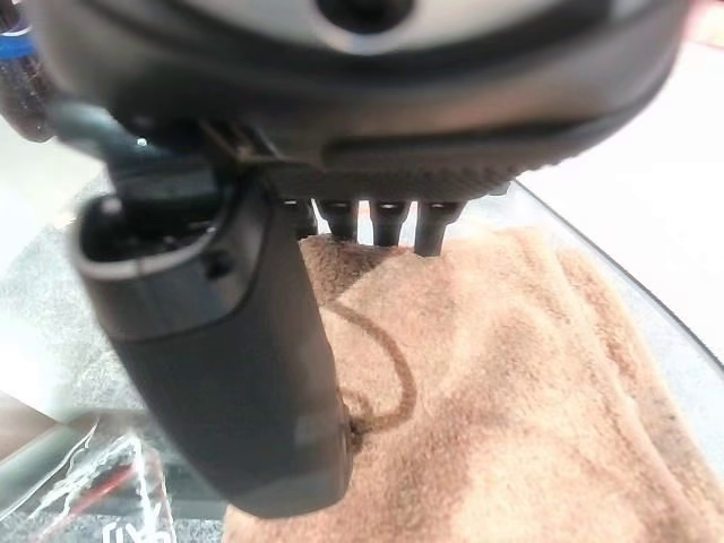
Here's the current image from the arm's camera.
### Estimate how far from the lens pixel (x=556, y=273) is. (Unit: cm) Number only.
19.8

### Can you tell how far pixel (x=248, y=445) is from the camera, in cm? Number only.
5.8

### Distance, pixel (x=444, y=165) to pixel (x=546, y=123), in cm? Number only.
1.7

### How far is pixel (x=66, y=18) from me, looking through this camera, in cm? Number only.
3.8

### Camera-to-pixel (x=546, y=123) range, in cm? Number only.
5.3

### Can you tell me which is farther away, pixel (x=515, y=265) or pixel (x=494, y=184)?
pixel (x=515, y=265)

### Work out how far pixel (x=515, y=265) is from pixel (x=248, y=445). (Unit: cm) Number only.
18.3

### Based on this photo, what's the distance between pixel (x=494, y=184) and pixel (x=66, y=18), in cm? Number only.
7.5

